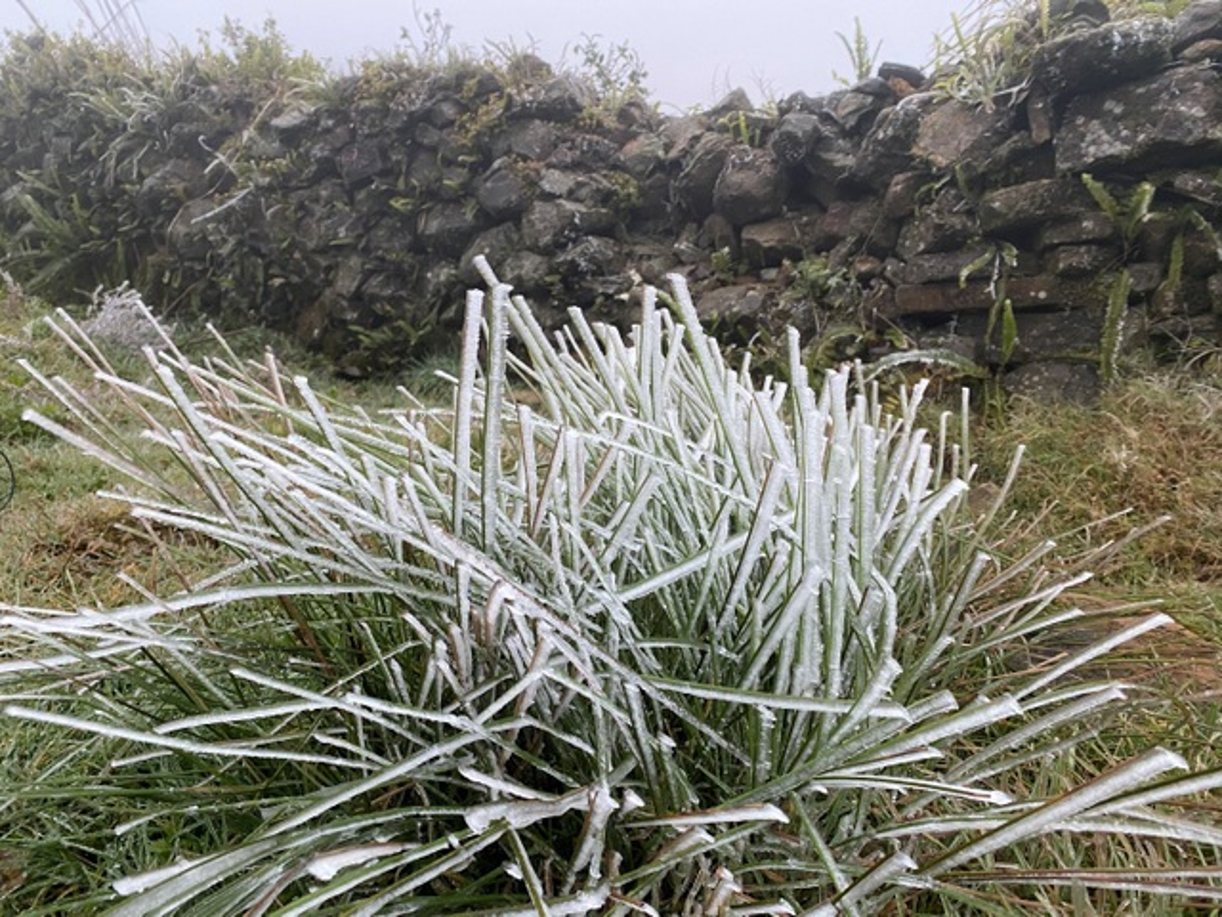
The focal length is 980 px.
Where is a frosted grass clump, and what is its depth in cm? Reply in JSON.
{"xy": [123, 321], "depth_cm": 315.6}
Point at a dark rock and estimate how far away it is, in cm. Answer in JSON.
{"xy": [988, 295], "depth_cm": 206.1}
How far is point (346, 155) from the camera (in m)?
3.128
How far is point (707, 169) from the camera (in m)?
2.560
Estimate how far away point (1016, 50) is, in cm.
206.8
